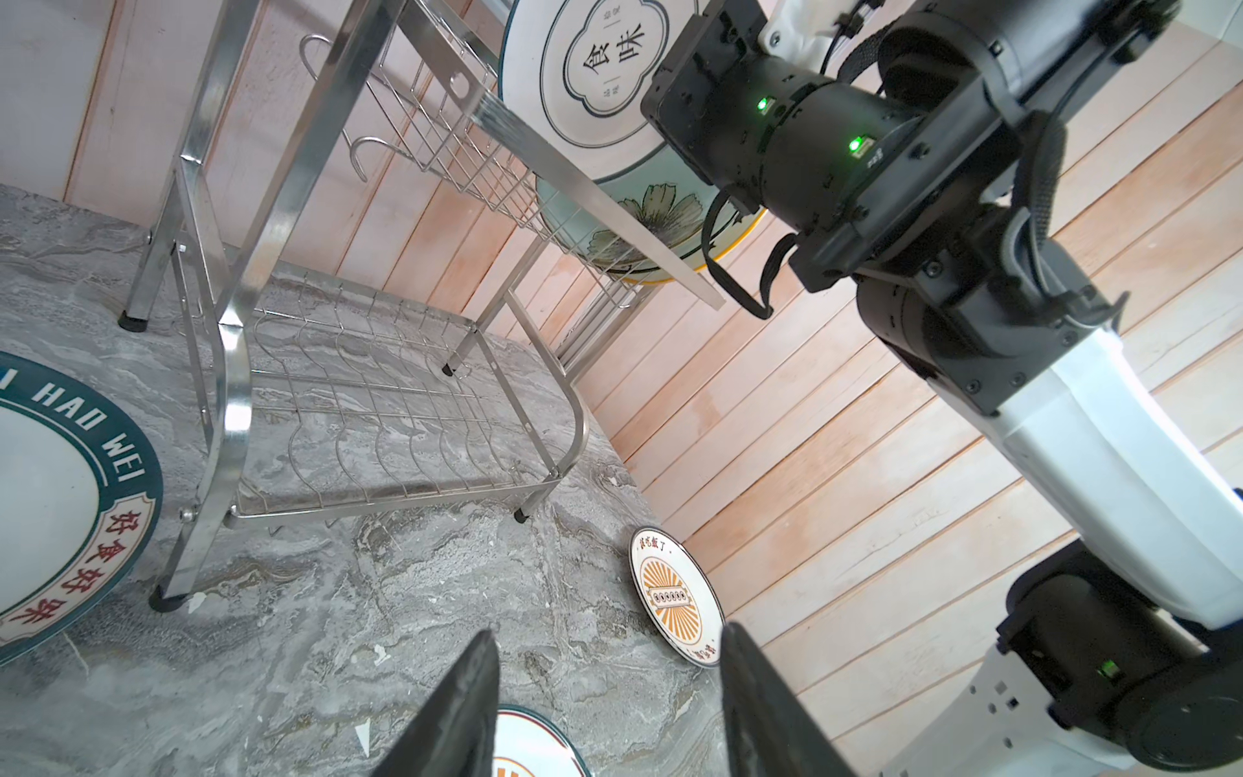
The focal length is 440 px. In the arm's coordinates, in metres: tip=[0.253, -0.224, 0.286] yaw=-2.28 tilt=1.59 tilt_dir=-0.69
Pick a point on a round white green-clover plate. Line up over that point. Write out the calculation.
Round white green-clover plate: at (591, 68)
Going straight down, the gripper lands: below the picture
Gap right in the picture ≈ -0.108 m
Gap up in the picture ≈ 0.317 m
Picture right, in the arm's axes = (cos(yaw), sin(yaw)) = (cos(-2.28), sin(-2.28)) = (-0.651, -0.759)
Picture up, in the arm's axes = (-sin(yaw), cos(yaw)) = (0.759, -0.651)
Move = gap right * picture right + gap up * picture up = -0.108 * (-0.651, -0.759) + 0.317 * (0.759, -0.651) = (0.311, -0.124) m
Target = tip + move = (0.253, -0.224) + (0.311, -0.124) = (0.564, -0.348) m
Length of the move = sqrt(0.311^2 + (-0.124)^2) = 0.335 m
Lined up already (within 0.02 m)? 0.335 >= 0.02, so no
